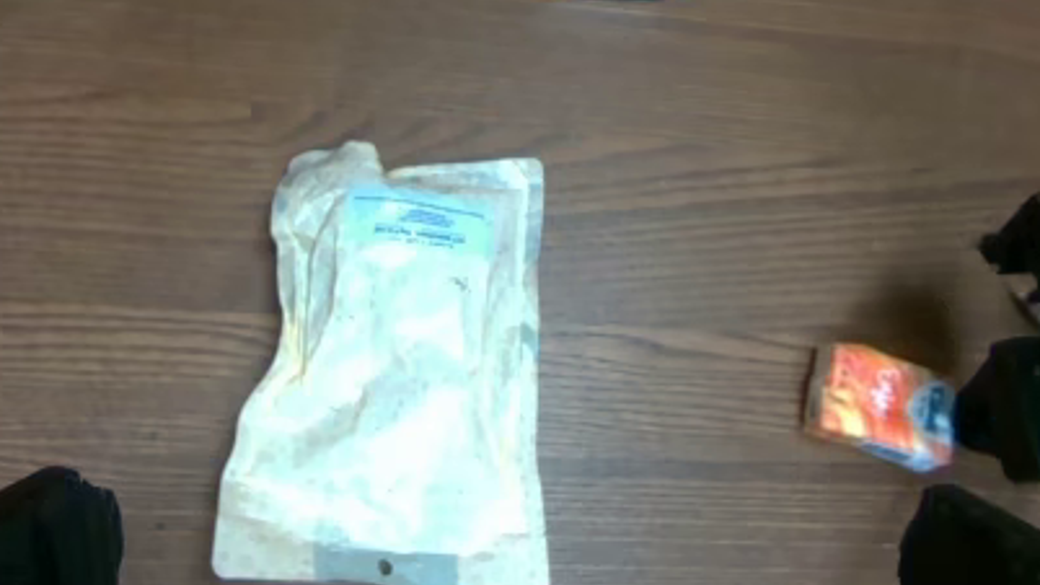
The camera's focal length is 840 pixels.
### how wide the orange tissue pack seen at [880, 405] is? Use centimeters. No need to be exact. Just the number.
6

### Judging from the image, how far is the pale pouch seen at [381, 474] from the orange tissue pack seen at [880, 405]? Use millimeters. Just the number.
279

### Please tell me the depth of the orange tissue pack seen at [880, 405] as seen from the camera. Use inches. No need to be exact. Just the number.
18

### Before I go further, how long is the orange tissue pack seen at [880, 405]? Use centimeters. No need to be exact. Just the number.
8

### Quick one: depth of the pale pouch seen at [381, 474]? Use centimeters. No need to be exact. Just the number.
39

